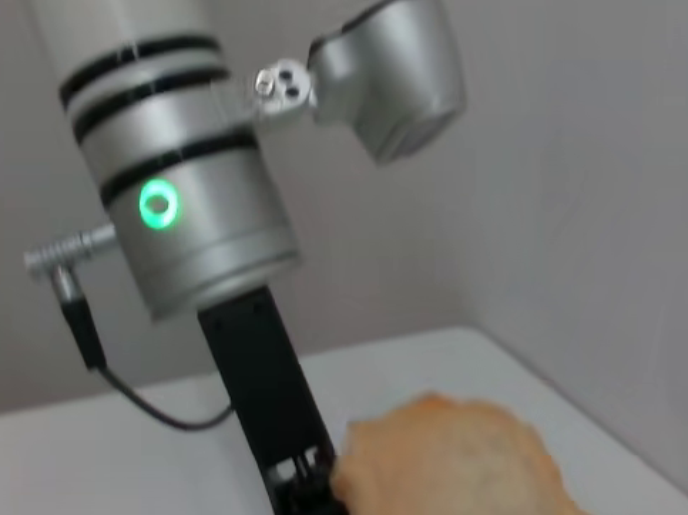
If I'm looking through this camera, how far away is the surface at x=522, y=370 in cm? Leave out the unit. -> 73.2
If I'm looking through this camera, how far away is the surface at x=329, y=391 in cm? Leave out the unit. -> 69.4
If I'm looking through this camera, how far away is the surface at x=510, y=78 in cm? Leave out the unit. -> 68.6
